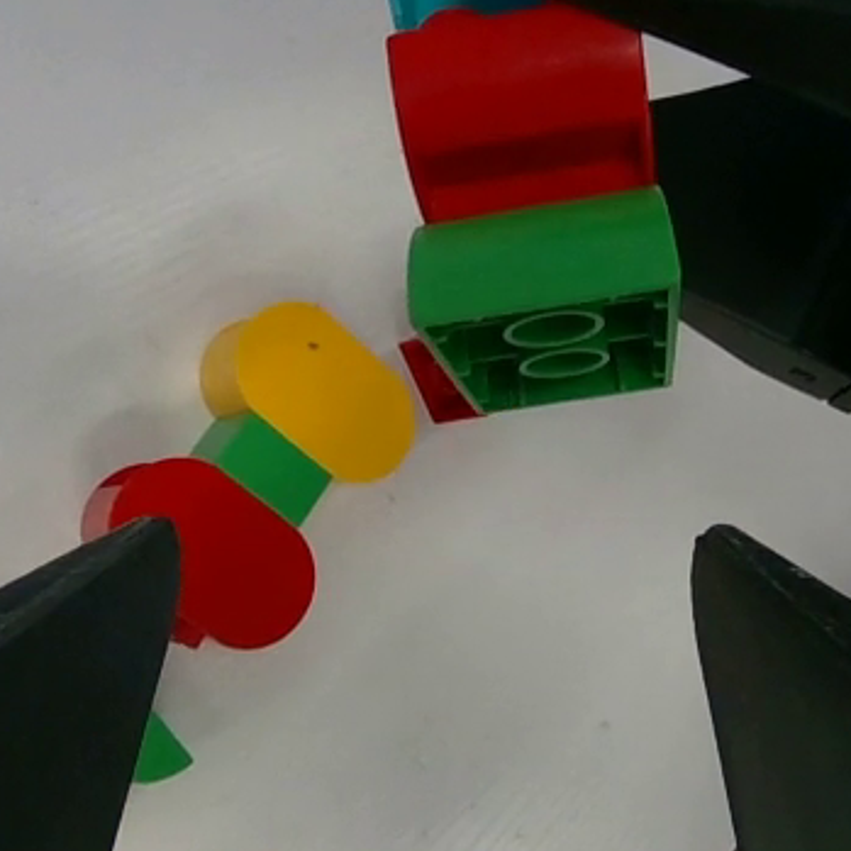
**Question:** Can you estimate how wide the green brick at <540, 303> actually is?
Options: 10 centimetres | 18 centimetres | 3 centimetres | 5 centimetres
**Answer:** 3 centimetres

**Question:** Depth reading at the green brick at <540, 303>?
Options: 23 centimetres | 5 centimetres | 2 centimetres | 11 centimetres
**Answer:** 11 centimetres

